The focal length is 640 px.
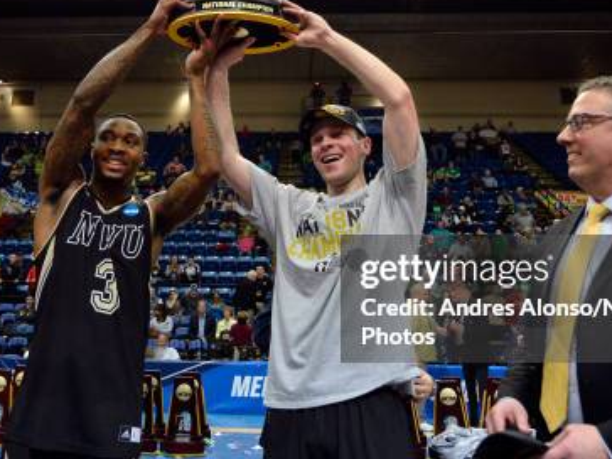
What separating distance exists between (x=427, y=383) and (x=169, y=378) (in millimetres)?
3111

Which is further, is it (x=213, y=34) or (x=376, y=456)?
(x=213, y=34)

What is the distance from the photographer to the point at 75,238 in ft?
7.22

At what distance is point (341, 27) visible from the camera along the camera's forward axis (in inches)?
593

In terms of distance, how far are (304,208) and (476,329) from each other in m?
4.73

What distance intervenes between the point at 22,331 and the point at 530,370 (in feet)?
31.9

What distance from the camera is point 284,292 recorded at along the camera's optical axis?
6.98 ft

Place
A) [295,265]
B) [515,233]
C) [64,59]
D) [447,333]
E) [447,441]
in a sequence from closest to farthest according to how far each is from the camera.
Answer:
[295,265] → [447,441] → [447,333] → [515,233] → [64,59]

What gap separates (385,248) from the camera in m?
2.10

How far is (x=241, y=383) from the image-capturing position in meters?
5.49

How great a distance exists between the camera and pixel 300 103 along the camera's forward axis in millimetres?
19280

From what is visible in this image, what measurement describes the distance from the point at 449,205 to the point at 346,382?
13.9m

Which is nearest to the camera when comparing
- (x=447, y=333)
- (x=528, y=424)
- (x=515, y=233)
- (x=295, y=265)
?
(x=528, y=424)

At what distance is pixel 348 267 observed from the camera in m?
2.07

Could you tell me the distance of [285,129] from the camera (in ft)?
63.7

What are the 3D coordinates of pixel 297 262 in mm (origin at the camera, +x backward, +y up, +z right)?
(-2125, -106, -30)

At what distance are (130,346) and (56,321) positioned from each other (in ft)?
0.85

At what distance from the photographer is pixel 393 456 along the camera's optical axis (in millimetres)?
1883

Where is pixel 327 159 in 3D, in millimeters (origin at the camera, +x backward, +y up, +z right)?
(-2217, 243, 74)

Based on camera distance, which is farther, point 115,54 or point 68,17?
point 68,17

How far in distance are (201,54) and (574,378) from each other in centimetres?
159

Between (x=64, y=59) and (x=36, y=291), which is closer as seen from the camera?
(x=36, y=291)

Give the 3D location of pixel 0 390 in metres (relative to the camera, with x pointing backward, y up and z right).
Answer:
(-2.98, -0.76, -1.45)
